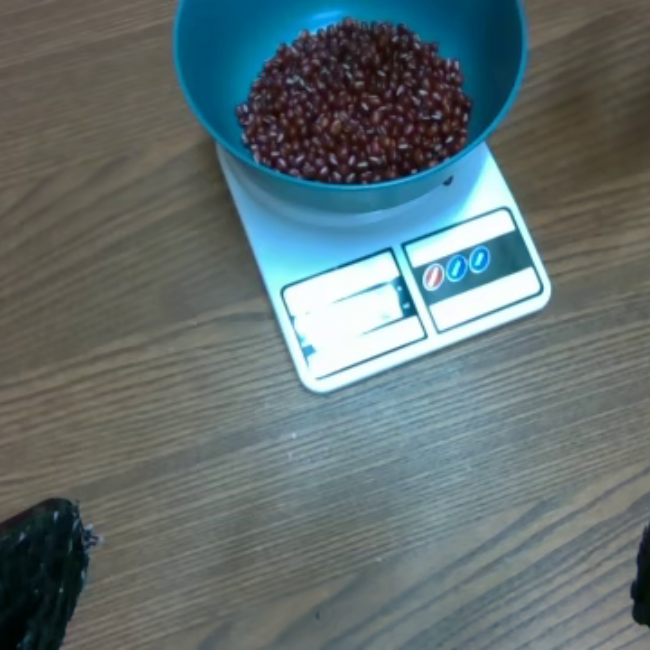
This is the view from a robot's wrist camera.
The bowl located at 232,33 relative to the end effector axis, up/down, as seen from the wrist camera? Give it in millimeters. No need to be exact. up: 75 millimeters
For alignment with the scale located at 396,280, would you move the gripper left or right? right
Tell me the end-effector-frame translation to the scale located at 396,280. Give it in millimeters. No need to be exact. right: 13 millimeters, then down: 50 millimeters, then forward: 237 millimeters
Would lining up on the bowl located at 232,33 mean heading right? no
